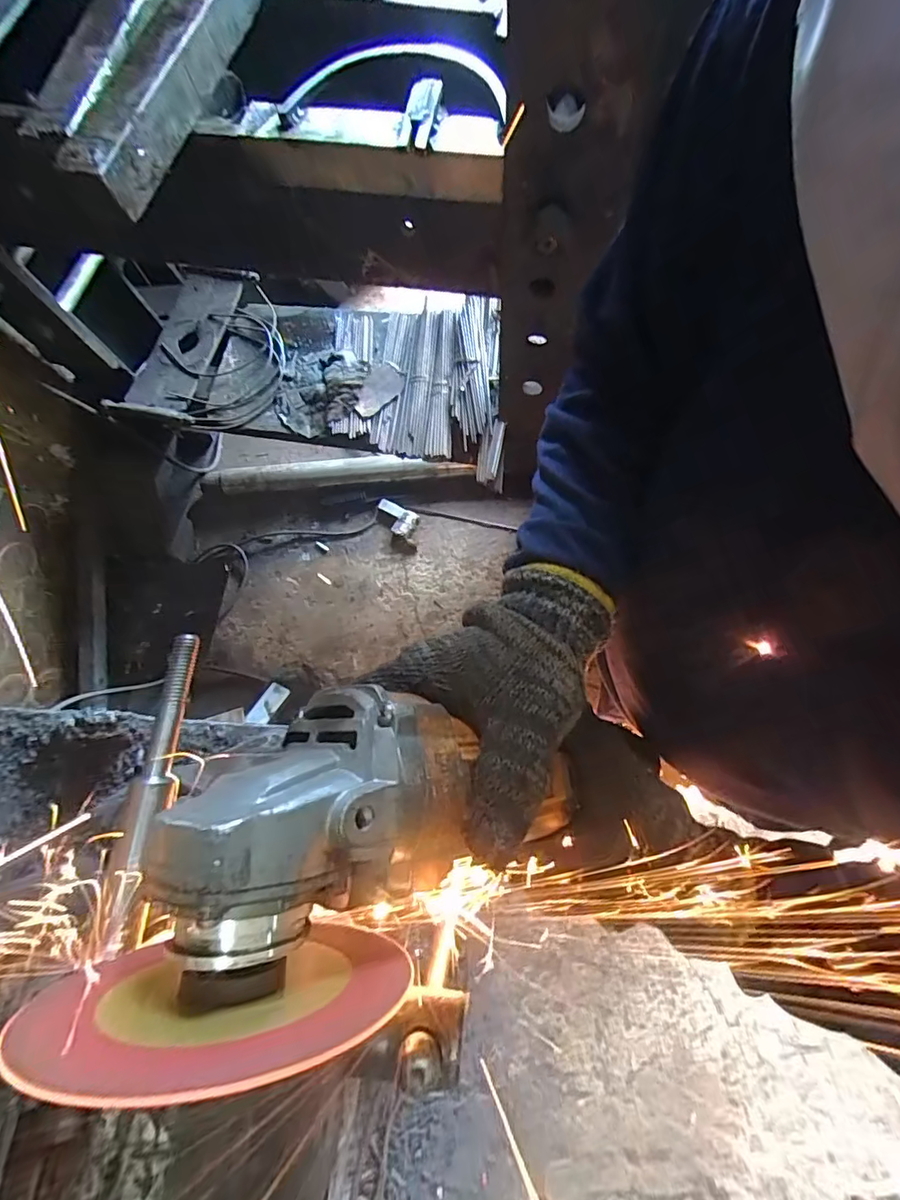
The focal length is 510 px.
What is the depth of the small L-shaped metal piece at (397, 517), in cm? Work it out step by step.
Edge pixels: (376, 507), (417, 527)
Real span ≈ 12.4 cm
Span in the image = sqrt((417 - 376)^2 + (527 - 507)^2) = 46 px
Distance = focal length * real span / span in the image = 510 * 12.4 / 46 = 137.5 cm
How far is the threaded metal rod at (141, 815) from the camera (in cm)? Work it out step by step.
Edge pixels: (186, 634), (114, 955)
Real span ≈ 12.1 cm
Span in the image = sqrt((186 - 114)^2 + (955 - 634)^2) = 329 px
Distance = focal length * real span / span in the image = 510 * 12.1 / 329 = 18.8 cm
